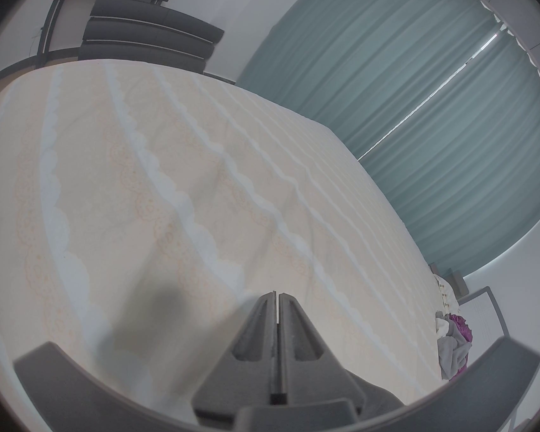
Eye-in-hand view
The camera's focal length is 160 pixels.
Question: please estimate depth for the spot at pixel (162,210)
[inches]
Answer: roughly 3.9 in

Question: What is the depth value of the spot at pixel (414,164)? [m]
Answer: roughly 1.034 m

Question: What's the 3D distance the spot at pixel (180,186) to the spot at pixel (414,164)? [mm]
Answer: roughly 1600 mm

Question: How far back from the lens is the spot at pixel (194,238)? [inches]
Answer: roughly 4.1 in

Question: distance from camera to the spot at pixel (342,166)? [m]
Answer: roughly 0.521 m

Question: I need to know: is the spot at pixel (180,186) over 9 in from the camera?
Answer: no

